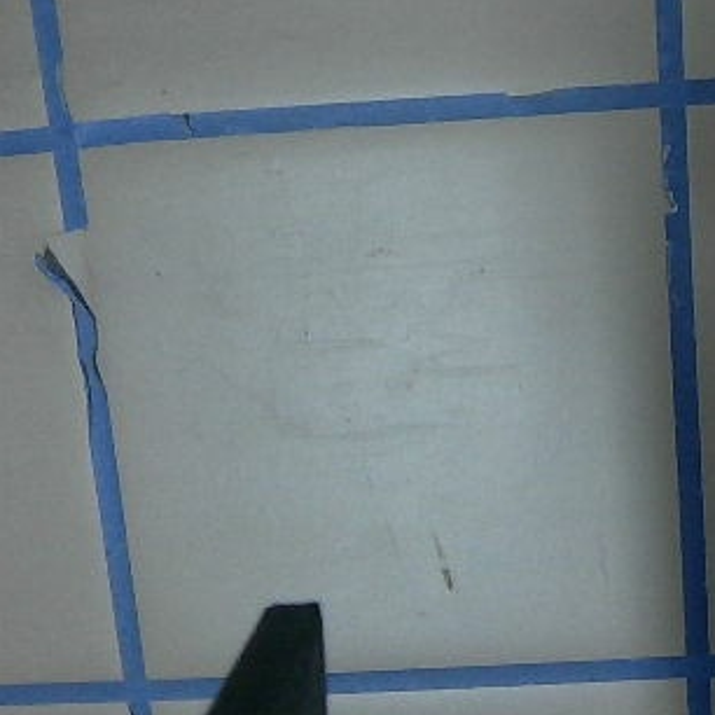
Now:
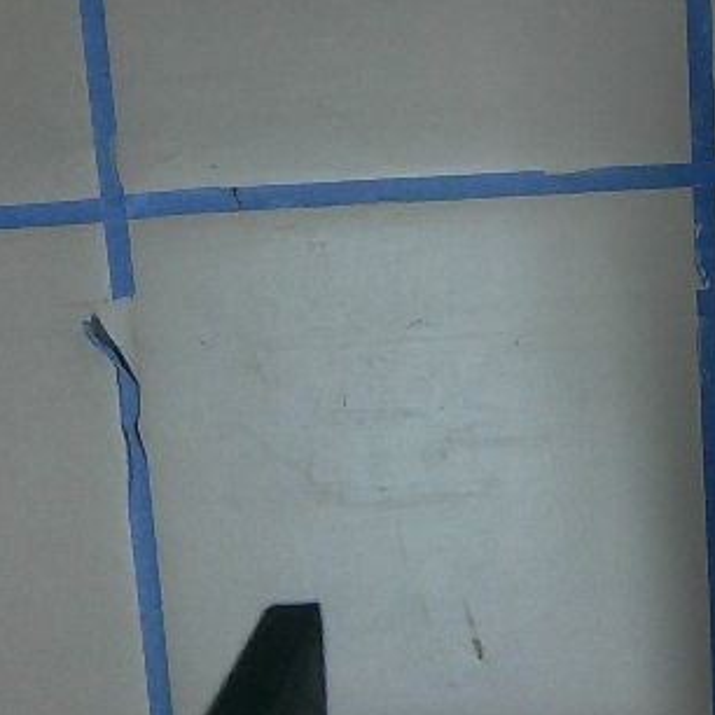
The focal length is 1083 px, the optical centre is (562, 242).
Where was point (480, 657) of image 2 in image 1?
[450, 587]
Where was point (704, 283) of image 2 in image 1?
[673, 207]
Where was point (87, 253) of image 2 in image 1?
[37, 184]
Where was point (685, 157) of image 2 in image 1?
[652, 76]
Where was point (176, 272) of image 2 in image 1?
[130, 202]
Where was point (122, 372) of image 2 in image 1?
[78, 306]
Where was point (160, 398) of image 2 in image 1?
[117, 331]
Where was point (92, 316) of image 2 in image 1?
[45, 249]
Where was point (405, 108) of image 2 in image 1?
[361, 28]
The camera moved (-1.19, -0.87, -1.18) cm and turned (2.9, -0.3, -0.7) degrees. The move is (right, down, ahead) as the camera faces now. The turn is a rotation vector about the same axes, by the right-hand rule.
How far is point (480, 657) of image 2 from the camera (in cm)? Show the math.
Match in image 1: (450, 587)
Lens distortion: small
Corrected for the turn = (450, 587) rotated by (-2.9, 0.3, 0.7) degrees = (449, 647)
Disparity in x = 449 − 480 = -31 px
Pixels from centre = 449 − 562 = -113 px
Depth = (focal length × move right − pixels from centre × move ahead) ÷ disparity = (1083 × (-1.19) − (-113) × (-1.18)) ÷ (-31) = (-1288.77 − 133.34) ÷ (-31) = -1422.11 ÷ (-31) = 45.9 cm
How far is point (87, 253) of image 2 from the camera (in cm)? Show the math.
Match in image 1: (37, 184)
Lens distortion: small
Corrected for the turn = (37, 184) rotated by (-2.9, 0.3, 0.7) degrees = (45, 233)
Disparity in x = 45 − 87 = -42 px
Pixels from centre = 45 − 562 = -517 px
Depth = (focal length × move right − pixels from centre × move ahead) ÷ disparity = (1083 × (-1.19) − (-517) × (-1.18)) ÷ (-42) = (-1288.77 − 610.06) ÷ (-42) = -1898.83 ÷ (-42) = 45.2 cm
